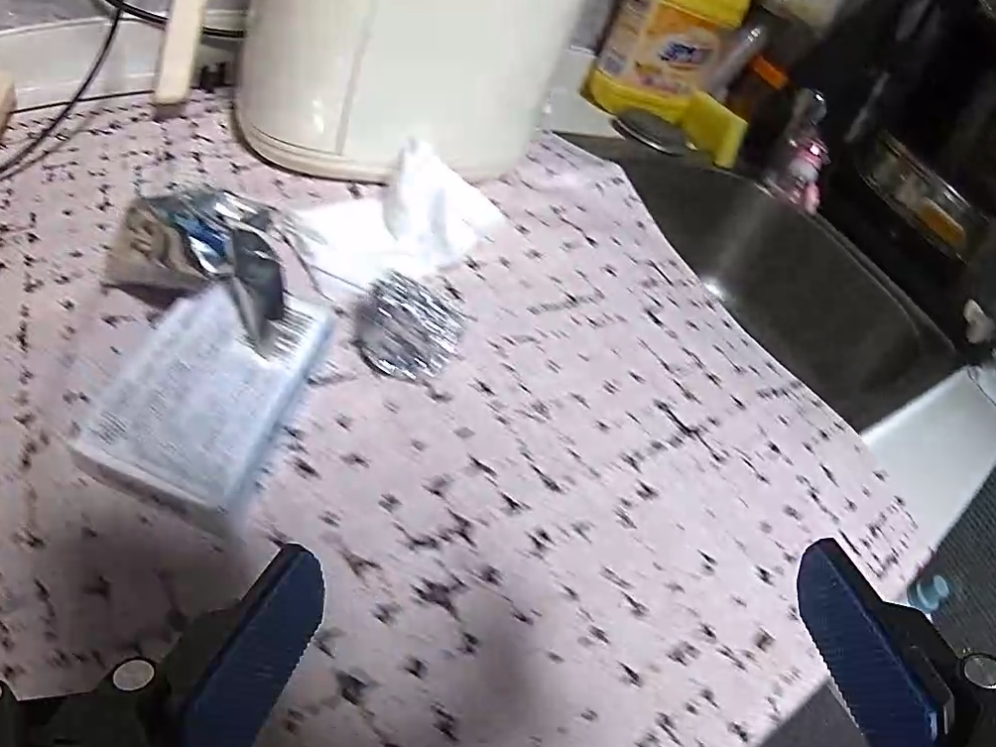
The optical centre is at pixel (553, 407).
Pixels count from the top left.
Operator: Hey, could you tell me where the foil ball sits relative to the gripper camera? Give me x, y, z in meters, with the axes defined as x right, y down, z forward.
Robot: (-0.059, -0.020, 0.241)
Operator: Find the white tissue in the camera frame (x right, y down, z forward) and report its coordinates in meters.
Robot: (-0.066, -0.094, 0.320)
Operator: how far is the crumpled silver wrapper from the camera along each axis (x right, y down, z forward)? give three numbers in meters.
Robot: (-0.144, -0.056, 0.214)
